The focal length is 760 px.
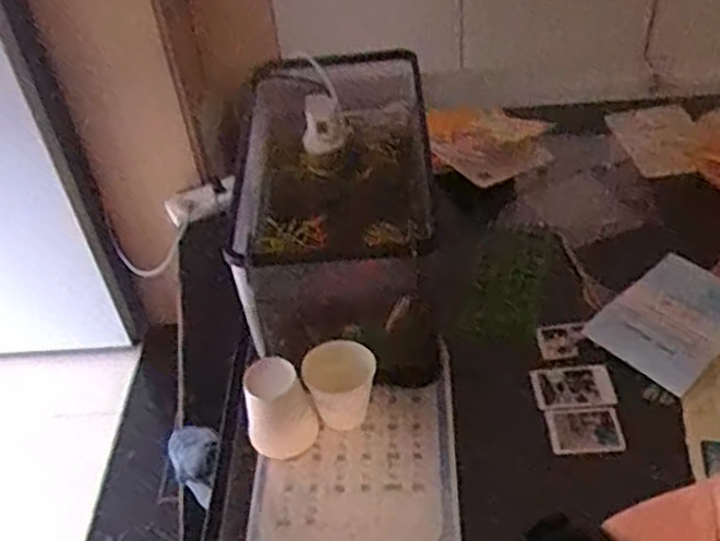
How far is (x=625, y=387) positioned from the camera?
0.87m

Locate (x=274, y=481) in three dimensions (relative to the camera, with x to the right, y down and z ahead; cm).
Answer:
(-9.3, 22.8, 82.3)

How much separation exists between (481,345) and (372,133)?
1.253 ft

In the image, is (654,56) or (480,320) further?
(654,56)

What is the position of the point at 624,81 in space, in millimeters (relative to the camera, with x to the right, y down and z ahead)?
(710, -508, 2043)

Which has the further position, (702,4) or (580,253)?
(702,4)

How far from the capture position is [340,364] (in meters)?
0.84

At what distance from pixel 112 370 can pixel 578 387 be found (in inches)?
60.82

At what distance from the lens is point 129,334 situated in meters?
2.04

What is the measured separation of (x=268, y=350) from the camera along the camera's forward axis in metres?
0.85

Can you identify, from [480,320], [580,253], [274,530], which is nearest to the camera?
[274,530]

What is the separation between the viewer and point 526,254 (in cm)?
104.3

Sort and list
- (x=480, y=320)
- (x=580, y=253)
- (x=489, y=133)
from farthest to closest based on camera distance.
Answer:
(x=489, y=133)
(x=580, y=253)
(x=480, y=320)

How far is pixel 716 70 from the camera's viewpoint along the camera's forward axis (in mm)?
2038

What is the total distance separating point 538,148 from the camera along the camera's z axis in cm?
123.7

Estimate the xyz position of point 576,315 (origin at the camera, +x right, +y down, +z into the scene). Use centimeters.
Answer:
(27.4, 5.7, 96.5)

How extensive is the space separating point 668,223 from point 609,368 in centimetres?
30.8

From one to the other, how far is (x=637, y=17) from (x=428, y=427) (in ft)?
5.11

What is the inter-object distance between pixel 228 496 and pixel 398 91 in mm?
637

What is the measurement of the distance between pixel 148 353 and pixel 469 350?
4.730 feet

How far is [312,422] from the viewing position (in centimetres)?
85.0

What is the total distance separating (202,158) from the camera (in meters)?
1.85
